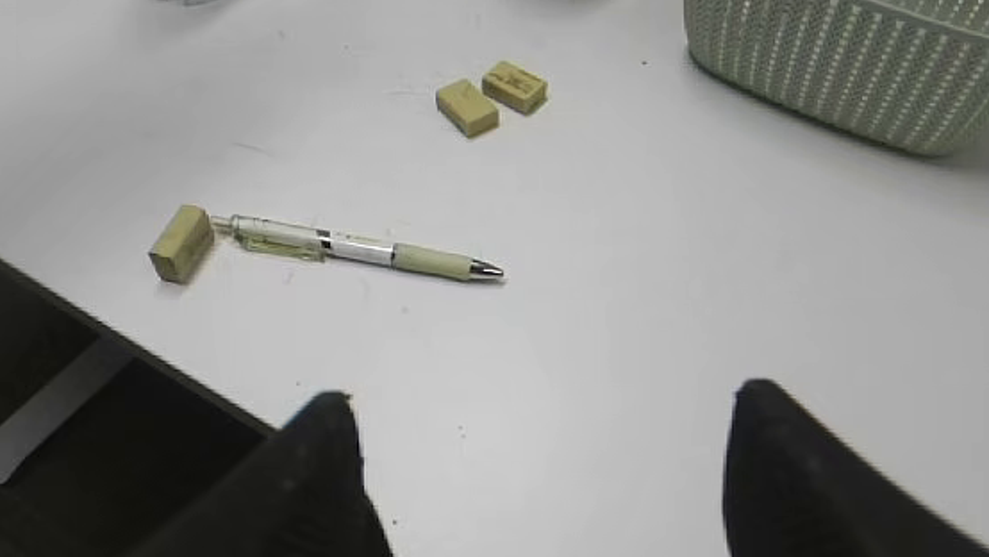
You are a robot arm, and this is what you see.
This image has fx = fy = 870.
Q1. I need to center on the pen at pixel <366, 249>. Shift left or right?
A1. left

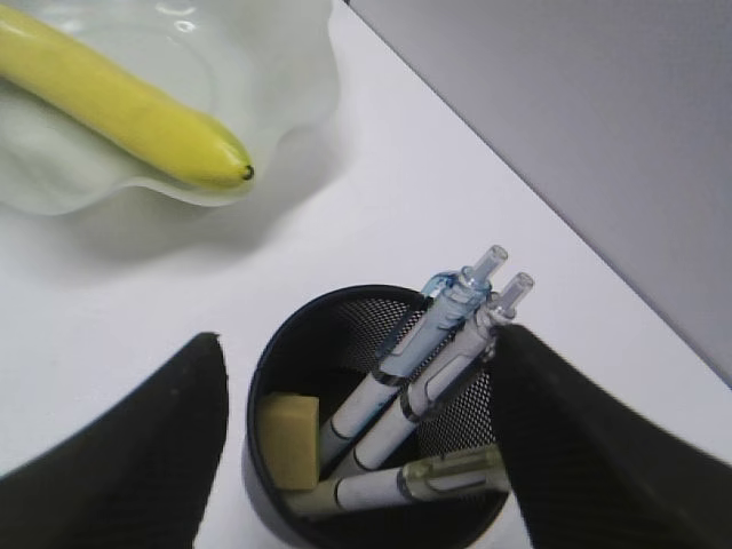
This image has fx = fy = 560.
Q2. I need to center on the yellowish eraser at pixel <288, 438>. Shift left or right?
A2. left

